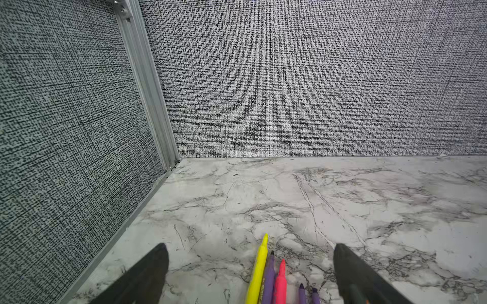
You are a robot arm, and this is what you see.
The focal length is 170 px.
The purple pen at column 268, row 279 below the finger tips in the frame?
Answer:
Yes.
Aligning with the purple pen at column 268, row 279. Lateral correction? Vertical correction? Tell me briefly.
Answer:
Approximately 2.6 cm right and 14.7 cm down.
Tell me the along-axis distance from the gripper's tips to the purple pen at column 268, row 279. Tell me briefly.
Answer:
6.6 cm from the fingertips.
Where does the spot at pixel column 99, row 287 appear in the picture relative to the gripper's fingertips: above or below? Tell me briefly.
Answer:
In the picture, the spot at pixel column 99, row 287 is below the gripper's fingertips.
